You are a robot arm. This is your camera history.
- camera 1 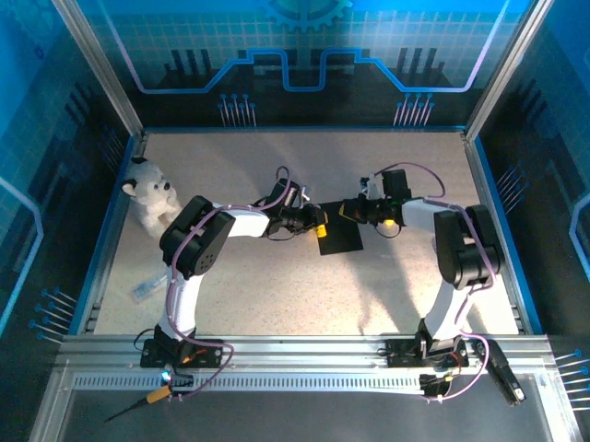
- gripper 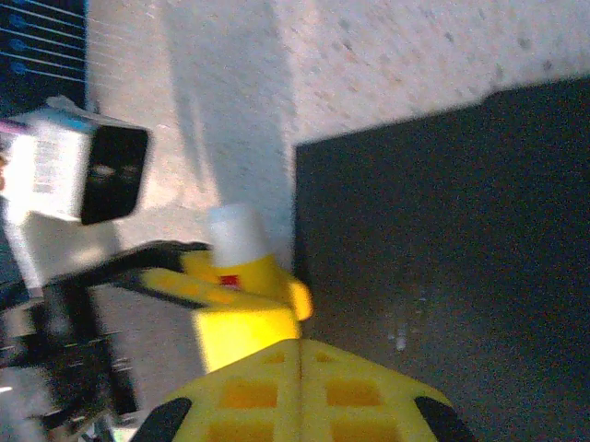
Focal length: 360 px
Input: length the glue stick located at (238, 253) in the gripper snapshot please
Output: 38 millimetres
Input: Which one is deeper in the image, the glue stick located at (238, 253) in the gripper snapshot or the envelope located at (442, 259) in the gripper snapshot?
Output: The glue stick
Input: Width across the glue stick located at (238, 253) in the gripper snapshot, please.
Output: 23 millimetres
